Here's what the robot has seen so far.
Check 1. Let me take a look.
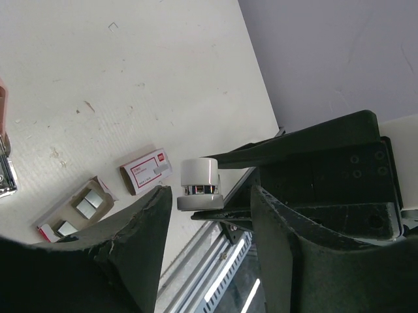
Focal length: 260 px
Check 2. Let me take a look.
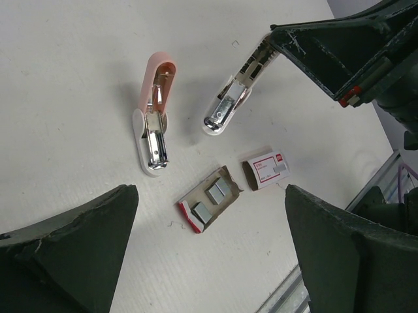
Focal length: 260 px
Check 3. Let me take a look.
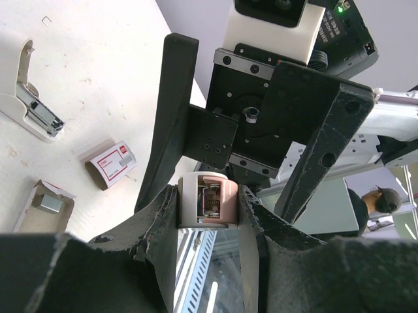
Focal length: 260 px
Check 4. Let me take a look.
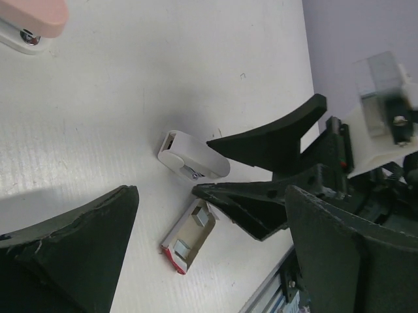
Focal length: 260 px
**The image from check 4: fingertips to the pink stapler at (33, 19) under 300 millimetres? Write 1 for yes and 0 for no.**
1

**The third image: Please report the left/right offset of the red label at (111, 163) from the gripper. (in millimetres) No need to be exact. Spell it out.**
one hundred twenty millimetres left

